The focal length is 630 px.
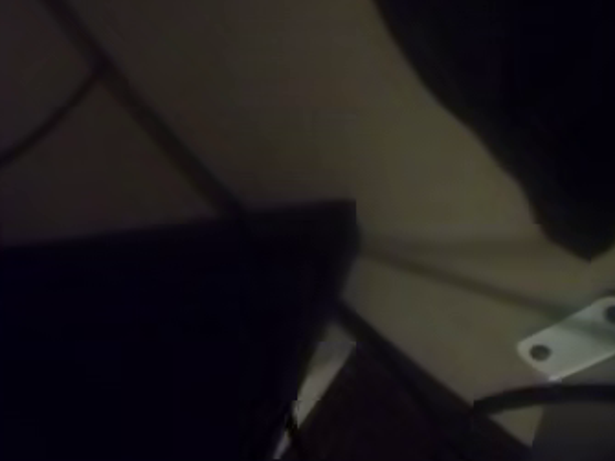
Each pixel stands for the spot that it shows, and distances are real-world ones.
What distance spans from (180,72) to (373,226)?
0.333ft

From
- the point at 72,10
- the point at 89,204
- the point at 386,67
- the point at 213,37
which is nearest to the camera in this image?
the point at 386,67

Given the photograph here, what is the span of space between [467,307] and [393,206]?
5.0 centimetres

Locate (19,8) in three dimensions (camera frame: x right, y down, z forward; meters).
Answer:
(-0.171, -0.106, 0.317)

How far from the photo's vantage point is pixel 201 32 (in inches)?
9.34

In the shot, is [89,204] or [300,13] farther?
[89,204]

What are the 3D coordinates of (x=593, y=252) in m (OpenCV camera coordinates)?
(0.092, 0.010, 0.192)

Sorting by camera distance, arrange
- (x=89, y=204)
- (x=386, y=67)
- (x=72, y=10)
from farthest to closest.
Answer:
(x=89, y=204)
(x=72, y=10)
(x=386, y=67)

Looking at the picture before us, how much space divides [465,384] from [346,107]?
0.14 metres

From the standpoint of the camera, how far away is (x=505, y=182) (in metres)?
0.20

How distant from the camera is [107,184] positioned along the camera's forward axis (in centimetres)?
34.8

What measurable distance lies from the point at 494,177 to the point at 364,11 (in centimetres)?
6.8

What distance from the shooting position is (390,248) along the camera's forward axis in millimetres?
245

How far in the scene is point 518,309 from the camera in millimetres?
228

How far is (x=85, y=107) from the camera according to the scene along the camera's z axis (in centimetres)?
32.0

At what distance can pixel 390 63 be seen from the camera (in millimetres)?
195

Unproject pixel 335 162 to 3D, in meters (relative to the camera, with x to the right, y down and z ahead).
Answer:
(0.010, -0.025, 0.234)

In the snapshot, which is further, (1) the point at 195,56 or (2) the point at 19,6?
(2) the point at 19,6

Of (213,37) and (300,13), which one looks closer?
(300,13)

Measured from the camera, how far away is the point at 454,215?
0.712 feet

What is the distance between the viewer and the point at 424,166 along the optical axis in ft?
0.69

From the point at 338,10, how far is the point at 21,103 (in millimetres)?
263
